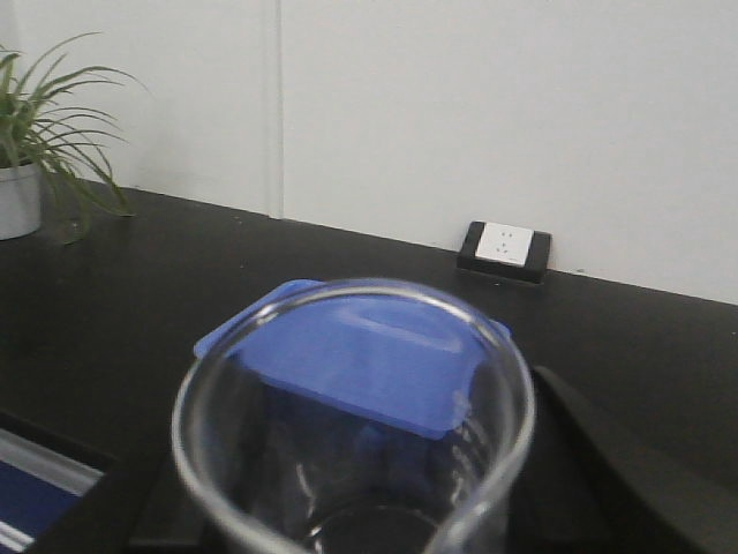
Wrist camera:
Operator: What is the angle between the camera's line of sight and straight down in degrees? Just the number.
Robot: 67
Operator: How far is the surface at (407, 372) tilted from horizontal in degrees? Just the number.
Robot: 81
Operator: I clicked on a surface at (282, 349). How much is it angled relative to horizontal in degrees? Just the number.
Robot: 60
